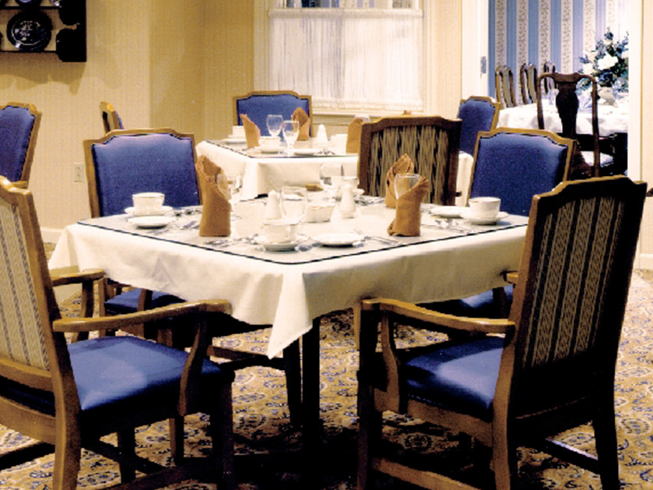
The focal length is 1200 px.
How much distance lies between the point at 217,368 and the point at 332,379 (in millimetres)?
1618

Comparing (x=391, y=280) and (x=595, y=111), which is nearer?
(x=391, y=280)

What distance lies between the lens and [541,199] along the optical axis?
103 inches

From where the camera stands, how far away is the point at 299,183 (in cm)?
572

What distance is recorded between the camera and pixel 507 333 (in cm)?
269

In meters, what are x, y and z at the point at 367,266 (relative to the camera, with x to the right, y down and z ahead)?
(0.11, 0.06, 3.06)

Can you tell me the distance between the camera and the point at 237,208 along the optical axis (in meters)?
3.95

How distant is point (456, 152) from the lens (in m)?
4.80

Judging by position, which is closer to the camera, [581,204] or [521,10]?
[581,204]

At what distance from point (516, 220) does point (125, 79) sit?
4330mm

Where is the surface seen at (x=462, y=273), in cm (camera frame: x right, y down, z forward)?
(38, 8, 333)

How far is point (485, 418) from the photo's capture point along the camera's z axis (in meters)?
2.77

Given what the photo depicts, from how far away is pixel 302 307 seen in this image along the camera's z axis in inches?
114

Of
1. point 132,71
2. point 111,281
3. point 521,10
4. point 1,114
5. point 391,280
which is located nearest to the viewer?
point 391,280

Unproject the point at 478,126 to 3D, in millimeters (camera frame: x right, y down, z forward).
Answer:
(817, -637, 6422)

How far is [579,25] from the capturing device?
41.0 ft

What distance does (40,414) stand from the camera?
110 inches

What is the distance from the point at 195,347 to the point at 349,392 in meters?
1.58

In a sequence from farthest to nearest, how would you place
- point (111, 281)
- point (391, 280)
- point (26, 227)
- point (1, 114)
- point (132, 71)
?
point (132, 71)
point (1, 114)
point (111, 281)
point (391, 280)
point (26, 227)

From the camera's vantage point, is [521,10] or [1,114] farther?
[521,10]

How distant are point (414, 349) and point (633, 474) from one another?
905mm

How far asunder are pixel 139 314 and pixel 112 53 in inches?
194

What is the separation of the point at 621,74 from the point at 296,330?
7.22m
